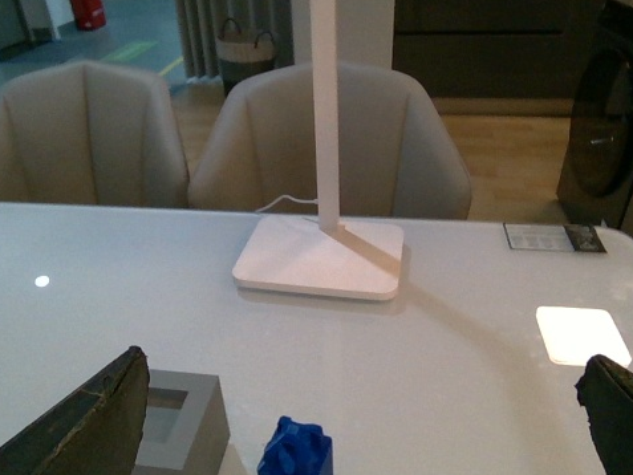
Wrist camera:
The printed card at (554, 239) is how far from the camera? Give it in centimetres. 76 centimetres
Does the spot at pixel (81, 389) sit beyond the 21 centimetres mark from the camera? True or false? False
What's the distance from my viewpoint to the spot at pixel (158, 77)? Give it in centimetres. 102 centimetres
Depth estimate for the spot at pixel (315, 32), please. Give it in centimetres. 60 centimetres
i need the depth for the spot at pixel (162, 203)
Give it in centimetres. 97 centimetres
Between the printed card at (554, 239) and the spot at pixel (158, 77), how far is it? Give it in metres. 0.76 metres
